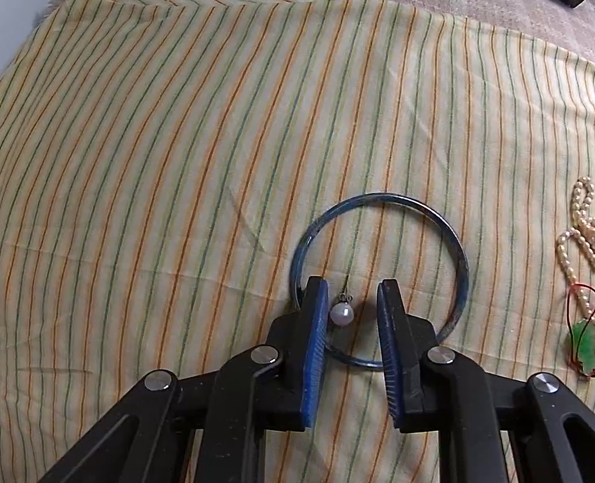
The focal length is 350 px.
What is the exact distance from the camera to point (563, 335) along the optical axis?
12.7cm

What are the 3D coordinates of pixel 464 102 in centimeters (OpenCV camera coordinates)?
(8.1, -6.7, 14.6)

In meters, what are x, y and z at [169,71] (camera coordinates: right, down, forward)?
(-0.066, -0.080, 0.148)

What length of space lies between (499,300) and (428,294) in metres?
0.03

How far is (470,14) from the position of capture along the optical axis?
0.16 metres

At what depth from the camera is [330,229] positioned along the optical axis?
136 millimetres

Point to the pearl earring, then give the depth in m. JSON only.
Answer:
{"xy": [341, 313], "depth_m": 0.129}

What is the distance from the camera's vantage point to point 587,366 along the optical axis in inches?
4.77

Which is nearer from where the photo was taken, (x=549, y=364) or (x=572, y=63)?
(x=549, y=364)

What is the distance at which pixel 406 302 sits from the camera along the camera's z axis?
0.13 m

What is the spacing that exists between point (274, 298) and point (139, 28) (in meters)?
0.16

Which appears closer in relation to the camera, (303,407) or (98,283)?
(303,407)

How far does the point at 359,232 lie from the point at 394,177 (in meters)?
0.03

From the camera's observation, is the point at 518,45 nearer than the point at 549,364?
No

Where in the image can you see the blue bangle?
(380,280)

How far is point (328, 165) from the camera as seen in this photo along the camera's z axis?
0.460ft

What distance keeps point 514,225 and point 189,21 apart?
0.643ft

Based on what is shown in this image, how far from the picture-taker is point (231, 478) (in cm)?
5.0

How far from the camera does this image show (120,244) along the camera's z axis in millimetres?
135
